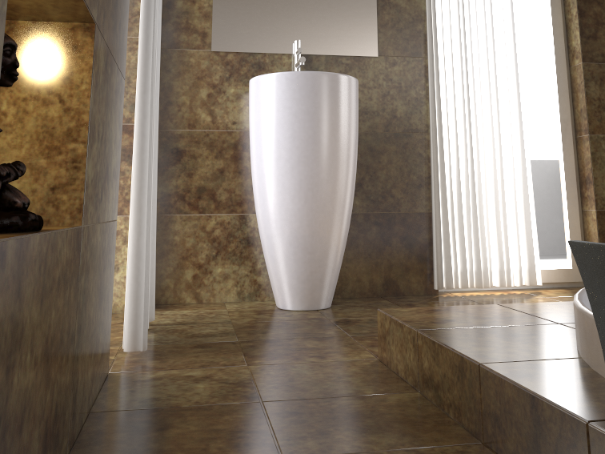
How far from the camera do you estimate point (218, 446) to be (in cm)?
128

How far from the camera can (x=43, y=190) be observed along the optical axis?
121cm

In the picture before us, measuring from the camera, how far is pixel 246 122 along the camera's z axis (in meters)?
3.05

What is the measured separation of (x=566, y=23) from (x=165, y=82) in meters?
2.05

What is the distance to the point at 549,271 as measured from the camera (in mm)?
3394

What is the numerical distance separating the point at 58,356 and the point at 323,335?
1253 mm

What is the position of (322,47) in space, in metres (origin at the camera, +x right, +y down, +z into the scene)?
(0.09, -0.80, 3.08)

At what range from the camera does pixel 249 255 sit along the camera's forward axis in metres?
3.07

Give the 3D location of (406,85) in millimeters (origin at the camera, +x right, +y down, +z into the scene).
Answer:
(485, -644, 3157)

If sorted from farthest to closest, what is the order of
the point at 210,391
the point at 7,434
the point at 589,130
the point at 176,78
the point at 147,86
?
the point at 589,130 → the point at 176,78 → the point at 147,86 → the point at 210,391 → the point at 7,434

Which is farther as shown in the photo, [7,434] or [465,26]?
[465,26]

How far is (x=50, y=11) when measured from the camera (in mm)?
1136

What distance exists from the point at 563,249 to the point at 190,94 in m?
4.17

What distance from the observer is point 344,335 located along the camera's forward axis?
2267mm

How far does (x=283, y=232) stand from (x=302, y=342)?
64 centimetres

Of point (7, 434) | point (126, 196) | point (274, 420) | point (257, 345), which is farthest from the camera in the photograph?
point (126, 196)

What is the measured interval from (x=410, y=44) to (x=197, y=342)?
1718 millimetres

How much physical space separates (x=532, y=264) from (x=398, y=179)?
2.31ft

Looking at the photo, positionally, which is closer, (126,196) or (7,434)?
(7,434)

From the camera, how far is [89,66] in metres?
1.22

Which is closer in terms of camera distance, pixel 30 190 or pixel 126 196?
pixel 30 190

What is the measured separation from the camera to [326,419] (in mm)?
1413

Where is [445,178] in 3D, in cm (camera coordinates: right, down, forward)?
(64, -21, 314)
